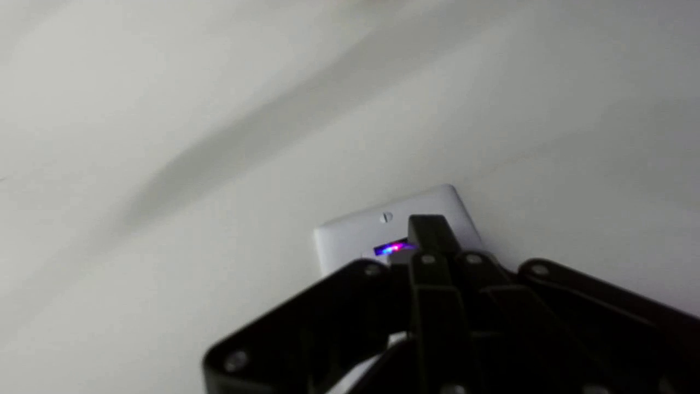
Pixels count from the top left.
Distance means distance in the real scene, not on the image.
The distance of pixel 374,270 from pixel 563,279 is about 54 mm.
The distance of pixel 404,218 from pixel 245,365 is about 131 mm.
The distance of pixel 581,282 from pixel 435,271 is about 41 mm.
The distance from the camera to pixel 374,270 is 120 mm.
